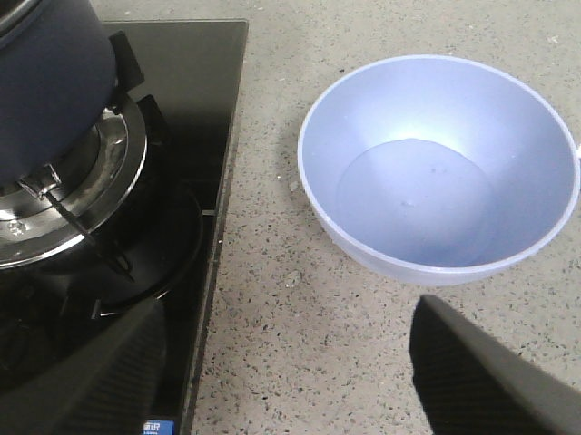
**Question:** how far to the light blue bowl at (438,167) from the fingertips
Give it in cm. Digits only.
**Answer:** 23.0

